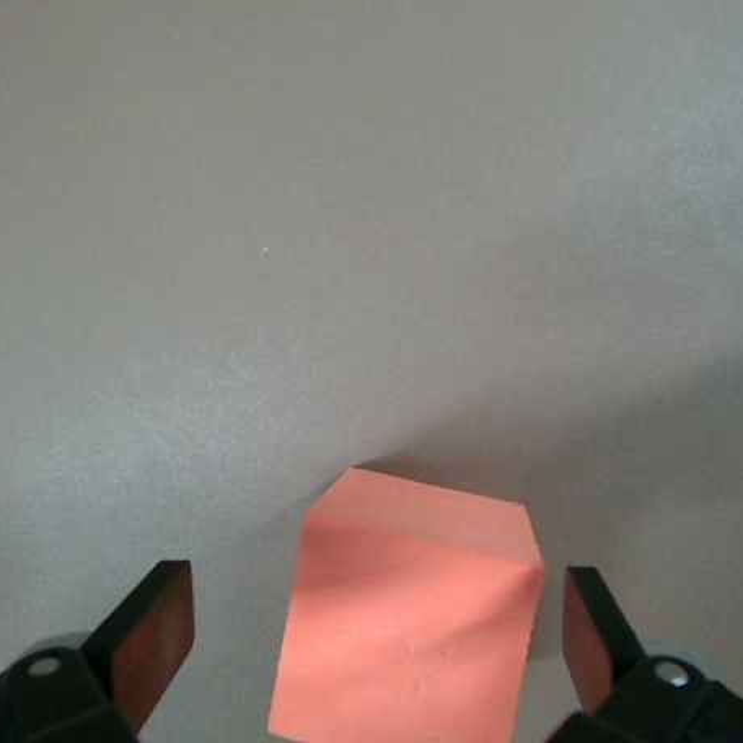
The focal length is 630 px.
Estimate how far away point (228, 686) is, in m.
0.23
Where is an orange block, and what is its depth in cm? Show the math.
Location: (416, 595)
Opposite edges: (292, 598), (527, 640)
Span in the image = √((527 − 292)² + (640 − 598)²) = 239 px
Real span ≈ 6.1 cm
Depth = focal length × real span ÷ span in the image = 630 × 6.1 ÷ 239 = 16.1 cm
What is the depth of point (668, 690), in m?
0.10
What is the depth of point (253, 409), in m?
0.22
